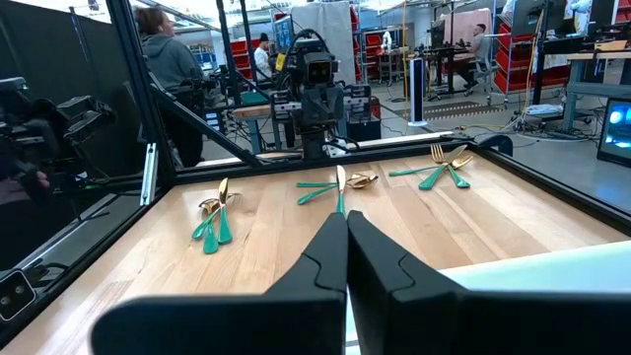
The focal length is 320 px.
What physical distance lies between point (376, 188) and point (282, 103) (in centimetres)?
23.2

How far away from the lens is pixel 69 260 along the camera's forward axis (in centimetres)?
48.5

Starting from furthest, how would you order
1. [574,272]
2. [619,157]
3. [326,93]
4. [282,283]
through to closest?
[619,157]
[326,93]
[574,272]
[282,283]

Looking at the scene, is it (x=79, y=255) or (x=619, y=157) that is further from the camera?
(x=619, y=157)

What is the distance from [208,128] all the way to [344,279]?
72.1cm

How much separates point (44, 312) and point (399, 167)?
0.618 m

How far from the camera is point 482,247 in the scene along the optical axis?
1.283 feet

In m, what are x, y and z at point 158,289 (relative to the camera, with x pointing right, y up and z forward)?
(-0.191, -0.137, 0.396)

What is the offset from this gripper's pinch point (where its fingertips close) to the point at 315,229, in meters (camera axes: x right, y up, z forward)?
(-0.007, -0.058, 0.376)

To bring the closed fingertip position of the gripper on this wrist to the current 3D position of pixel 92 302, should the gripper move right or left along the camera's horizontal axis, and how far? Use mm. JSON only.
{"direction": "left", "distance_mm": 280}

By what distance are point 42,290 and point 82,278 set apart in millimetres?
43

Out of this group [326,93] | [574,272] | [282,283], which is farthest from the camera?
[326,93]

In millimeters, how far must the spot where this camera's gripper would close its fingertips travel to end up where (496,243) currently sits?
366

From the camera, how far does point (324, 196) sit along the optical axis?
23.42 inches

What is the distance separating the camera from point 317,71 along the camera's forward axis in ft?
1.845

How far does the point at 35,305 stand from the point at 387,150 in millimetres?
666

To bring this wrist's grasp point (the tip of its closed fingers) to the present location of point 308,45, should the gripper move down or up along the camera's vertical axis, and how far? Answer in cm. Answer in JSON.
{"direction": "up", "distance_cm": 26.0}

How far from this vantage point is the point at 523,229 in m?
0.418

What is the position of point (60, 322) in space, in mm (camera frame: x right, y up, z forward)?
(-287, -164, 362)

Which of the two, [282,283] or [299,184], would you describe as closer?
[282,283]

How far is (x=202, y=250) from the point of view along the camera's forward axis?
469mm

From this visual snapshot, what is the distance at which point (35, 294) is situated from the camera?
1.306ft

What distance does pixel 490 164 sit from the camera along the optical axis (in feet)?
2.096

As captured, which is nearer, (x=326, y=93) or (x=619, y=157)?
(x=326, y=93)

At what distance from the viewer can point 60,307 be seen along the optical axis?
1.276 ft

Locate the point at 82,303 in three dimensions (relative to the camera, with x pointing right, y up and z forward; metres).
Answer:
(-0.282, -0.153, 0.390)

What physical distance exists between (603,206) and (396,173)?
320mm
